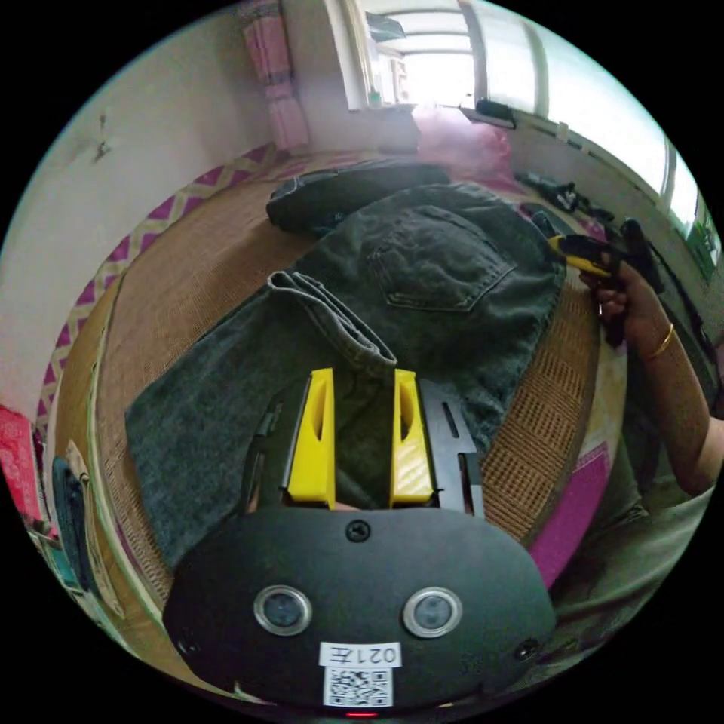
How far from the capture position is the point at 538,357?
0.708 feet
